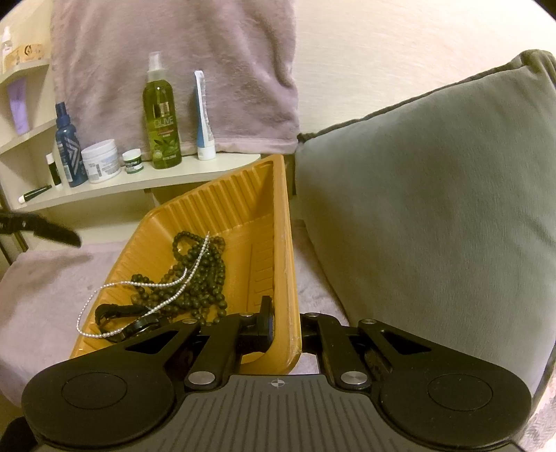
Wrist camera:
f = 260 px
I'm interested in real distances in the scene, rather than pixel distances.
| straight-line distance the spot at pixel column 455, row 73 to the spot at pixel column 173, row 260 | 24.0 in |
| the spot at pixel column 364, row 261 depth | 8.8 in |
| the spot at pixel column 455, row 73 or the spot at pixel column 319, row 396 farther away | The spot at pixel column 455, row 73 |
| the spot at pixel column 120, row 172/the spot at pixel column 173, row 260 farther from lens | The spot at pixel column 120, row 172 |
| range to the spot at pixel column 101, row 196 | 16.5 in |
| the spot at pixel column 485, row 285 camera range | 5.2 in |
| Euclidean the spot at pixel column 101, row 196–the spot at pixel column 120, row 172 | 4.3 in |
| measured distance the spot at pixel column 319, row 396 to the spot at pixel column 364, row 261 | 7.4 in |
